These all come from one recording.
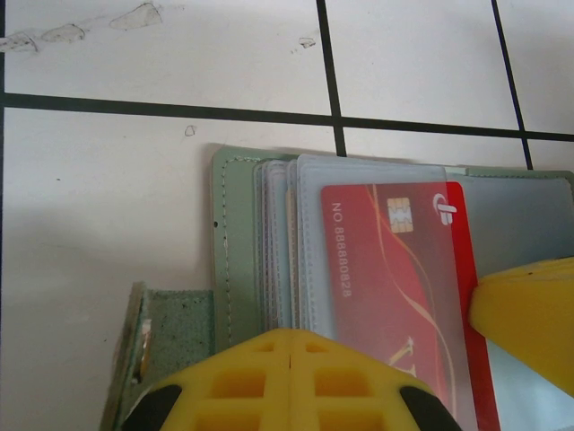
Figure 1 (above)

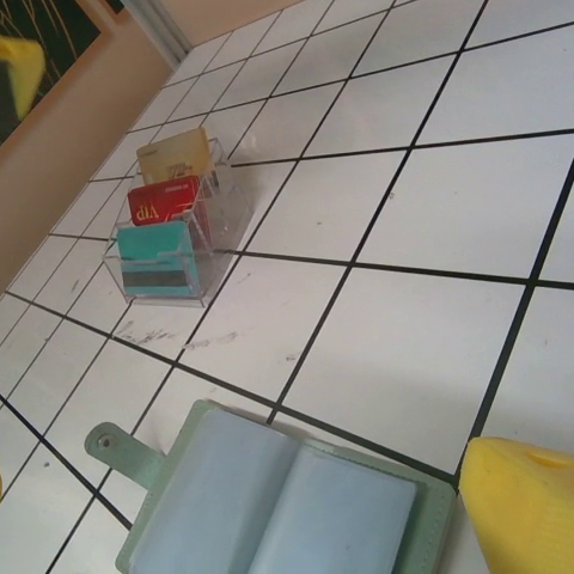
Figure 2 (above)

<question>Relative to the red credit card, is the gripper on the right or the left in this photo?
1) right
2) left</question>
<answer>1</answer>
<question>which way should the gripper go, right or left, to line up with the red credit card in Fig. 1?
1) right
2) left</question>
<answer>1</answer>
